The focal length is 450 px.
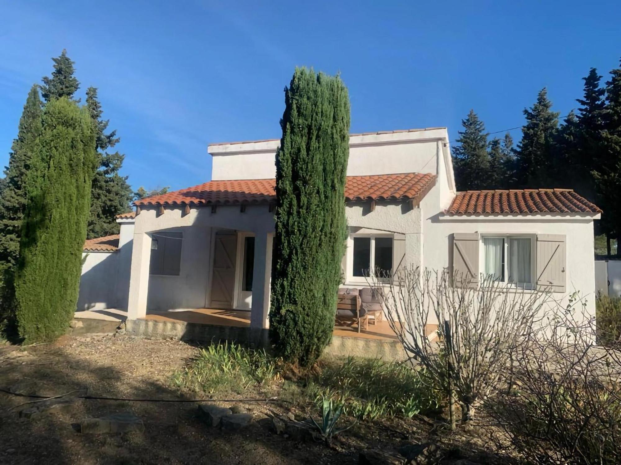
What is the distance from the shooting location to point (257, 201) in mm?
9242

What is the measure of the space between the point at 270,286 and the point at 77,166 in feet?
16.4

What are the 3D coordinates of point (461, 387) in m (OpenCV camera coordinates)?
(1.71, 1.77, 5.06)

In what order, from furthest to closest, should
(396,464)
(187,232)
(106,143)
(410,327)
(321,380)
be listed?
1. (106,143)
2. (187,232)
3. (321,380)
4. (410,327)
5. (396,464)

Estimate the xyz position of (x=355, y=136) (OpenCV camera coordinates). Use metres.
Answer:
(1.25, -2.70, 12.50)

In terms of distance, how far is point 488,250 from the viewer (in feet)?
34.1

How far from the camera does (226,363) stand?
7121 mm

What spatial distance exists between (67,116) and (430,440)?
8.99m

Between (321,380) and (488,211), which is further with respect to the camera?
(488,211)

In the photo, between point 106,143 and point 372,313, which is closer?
point 372,313

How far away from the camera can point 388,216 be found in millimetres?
8984

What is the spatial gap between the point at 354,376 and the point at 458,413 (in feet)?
5.67

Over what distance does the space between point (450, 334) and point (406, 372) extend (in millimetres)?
1724

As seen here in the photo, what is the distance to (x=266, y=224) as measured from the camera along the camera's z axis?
9.23 metres

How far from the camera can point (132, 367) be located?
750 cm

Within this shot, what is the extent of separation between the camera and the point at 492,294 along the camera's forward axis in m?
5.21

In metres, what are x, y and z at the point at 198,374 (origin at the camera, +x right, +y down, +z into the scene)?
(-1.70, 2.16, 6.74)

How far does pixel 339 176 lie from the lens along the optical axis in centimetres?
755

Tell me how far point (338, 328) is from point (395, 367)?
2614 mm

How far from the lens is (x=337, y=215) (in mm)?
7473

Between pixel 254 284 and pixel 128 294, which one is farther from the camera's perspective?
pixel 128 294

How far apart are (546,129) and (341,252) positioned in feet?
86.0

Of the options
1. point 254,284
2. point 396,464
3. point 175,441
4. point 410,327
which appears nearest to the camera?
point 396,464
